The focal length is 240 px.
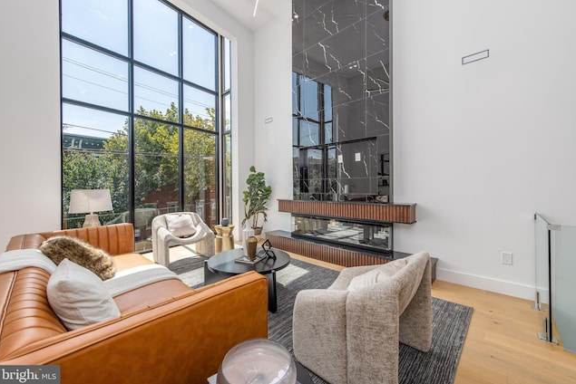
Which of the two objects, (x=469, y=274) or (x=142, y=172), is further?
(x=142, y=172)

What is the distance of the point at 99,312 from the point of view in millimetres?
1131

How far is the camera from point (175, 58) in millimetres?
4551

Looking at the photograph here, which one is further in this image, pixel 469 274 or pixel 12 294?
pixel 469 274

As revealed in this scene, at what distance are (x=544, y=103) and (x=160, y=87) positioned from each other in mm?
5280

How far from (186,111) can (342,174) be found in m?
3.24

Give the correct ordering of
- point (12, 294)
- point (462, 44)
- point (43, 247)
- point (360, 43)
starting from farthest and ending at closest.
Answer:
point (360, 43), point (462, 44), point (43, 247), point (12, 294)

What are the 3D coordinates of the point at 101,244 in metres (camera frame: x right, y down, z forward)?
(-2.05, 0.58, 2.65)

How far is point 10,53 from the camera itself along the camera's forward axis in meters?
2.78

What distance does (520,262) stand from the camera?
8.19 ft

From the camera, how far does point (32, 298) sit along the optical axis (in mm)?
987

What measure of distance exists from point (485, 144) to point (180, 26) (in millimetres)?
5372

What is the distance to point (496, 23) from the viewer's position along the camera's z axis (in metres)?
2.59

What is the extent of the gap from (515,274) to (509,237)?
388 millimetres

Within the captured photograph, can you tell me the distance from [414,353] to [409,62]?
3.25 meters

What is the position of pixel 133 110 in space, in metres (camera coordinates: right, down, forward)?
(-2.54, -1.36, 3.98)

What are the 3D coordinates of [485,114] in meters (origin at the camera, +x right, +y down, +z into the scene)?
(2.16, -0.85, 2.64)

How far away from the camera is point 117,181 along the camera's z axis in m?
3.84

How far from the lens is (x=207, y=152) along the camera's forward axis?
5.12 meters

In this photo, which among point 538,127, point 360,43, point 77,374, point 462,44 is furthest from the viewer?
point 360,43

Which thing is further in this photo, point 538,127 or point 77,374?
point 538,127

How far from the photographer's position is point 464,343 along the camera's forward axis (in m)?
1.82

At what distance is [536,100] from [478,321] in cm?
220
